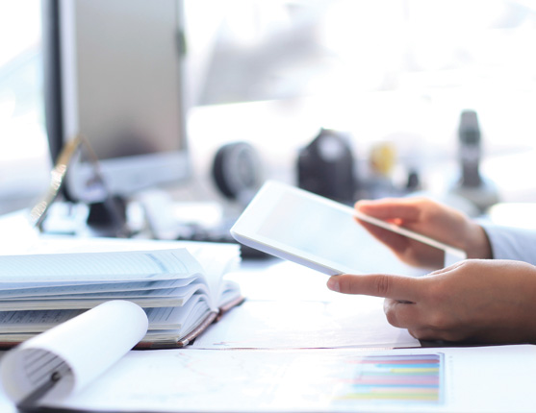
how far is it the white tablet located at column 321, row 232 to pixel column 333, row 279
(Unit: inches) Number only.
Answer: 4.9
Depth of the white tablet located at column 321, row 232 from the viewer? (Unit: inches) Number only.
Answer: 30.9
is pixel column 47, row 84 nearer to camera compared to pixel column 333, row 279
Answer: No.
Find the depth of pixel column 159, row 223. (Unit: inches) Number only.
Answer: 44.5
Along the viewing direction, how far away is pixel column 71, row 85? (Unit: inches) Number only.
Answer: 41.3
